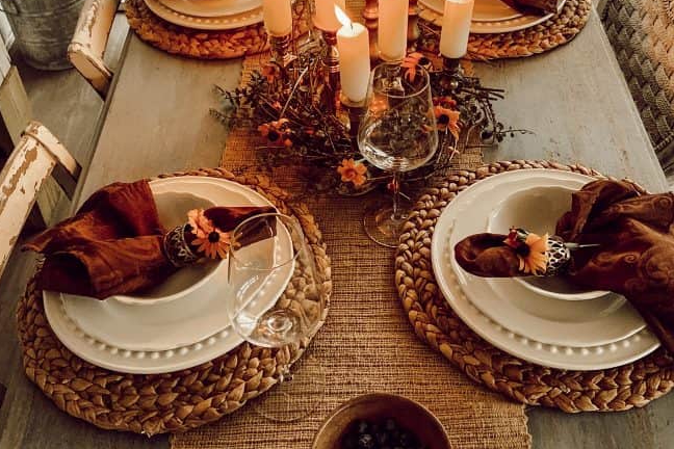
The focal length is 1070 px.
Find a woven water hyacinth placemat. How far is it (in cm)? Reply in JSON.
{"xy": [171, 387], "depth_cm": 118.5}
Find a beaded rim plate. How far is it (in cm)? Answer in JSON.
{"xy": [156, 323], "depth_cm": 122.7}
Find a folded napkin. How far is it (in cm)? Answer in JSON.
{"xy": [128, 242], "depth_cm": 125.8}
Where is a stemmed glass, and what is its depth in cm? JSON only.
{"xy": [276, 289], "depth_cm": 122.8}
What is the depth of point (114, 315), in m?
1.237
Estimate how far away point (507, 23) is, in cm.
166.2
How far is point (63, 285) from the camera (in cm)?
123.4
